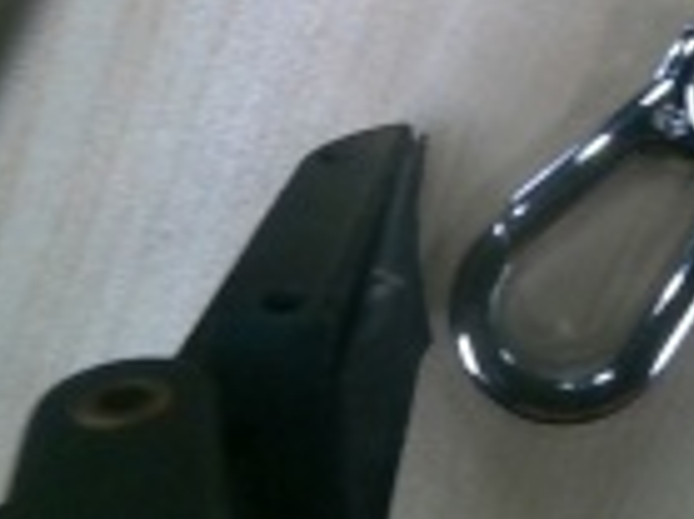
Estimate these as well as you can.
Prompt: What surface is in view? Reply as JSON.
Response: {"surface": "pale, wood-grained surface"}

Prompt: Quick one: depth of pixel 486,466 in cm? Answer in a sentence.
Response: The camera sees pixel 486,466 at a depth of 11.7 centimetres.

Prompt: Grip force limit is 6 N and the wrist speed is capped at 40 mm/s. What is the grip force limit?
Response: The grip force limit is 6 N.

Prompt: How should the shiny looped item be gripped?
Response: Close the jaws firmly around one side of its smooth bar, as the polished surface may slip.

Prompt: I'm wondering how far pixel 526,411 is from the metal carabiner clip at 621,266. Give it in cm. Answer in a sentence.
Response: Going straight from the metal carabiner clip at 621,266 to pixel 526,411 covers 1.8 centimetres.

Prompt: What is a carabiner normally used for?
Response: Clipping ropes, straps or gear together

